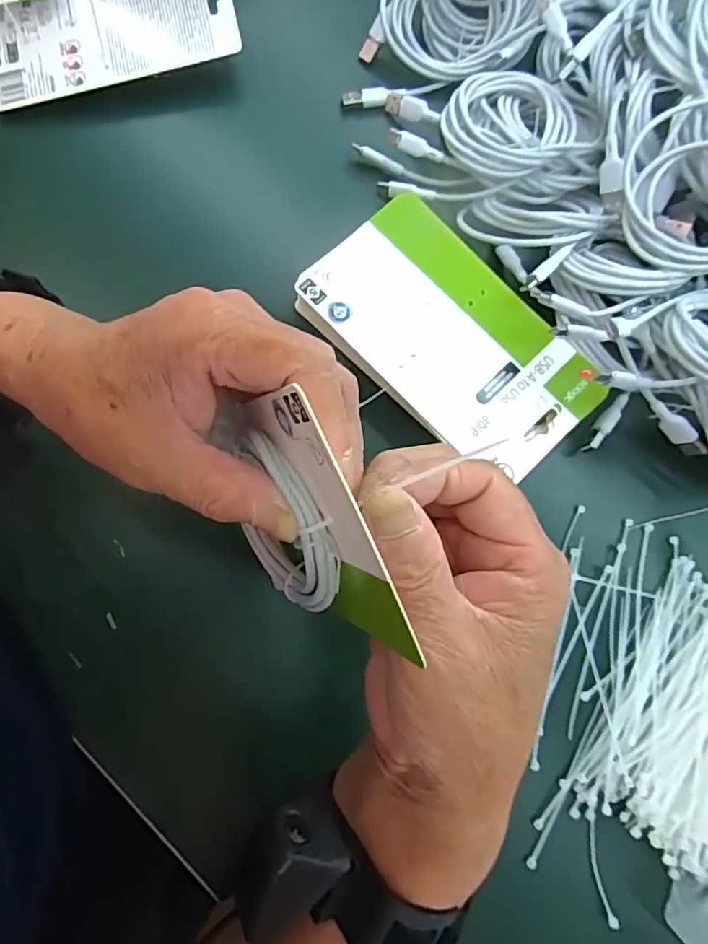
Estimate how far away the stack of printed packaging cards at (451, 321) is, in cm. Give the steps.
Opposite edges: (337, 244), (550, 452)
Actual span ≈ 18.7 cm
Span in pixels = √((550 − 337)² + (452 − 244)²) = 298 px
Focal length ≈ 560 px
Depth = focal length × actual span ÷ span in pixels = 560 × 18.7 ÷ 298 = 35.1 cm
